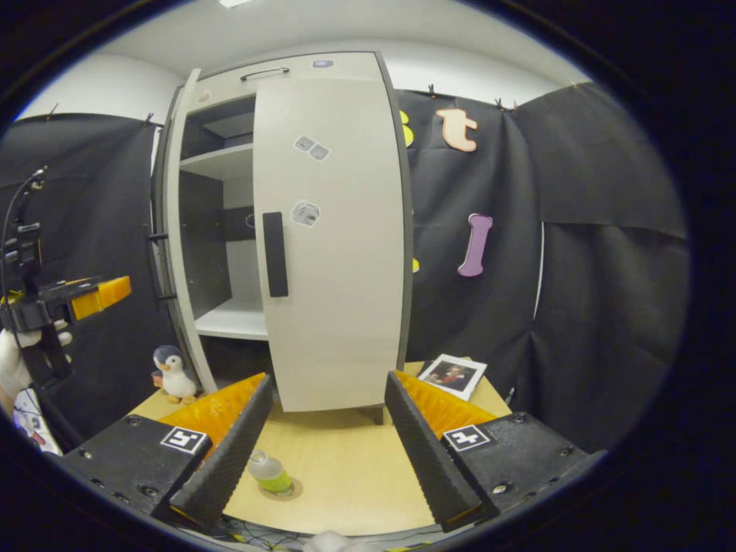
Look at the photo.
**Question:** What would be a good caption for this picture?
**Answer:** Robot gripper facing a pale cabinet

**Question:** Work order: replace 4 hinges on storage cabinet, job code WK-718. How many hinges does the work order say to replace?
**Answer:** The work order says to replace 4 hinges.

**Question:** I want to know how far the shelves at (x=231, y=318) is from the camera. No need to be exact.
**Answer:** 0.51 metres.

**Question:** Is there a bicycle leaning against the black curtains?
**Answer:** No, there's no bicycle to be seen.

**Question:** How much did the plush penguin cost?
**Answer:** Can't tell from the photo

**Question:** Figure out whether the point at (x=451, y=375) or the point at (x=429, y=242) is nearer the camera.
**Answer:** The point at (x=451, y=375).

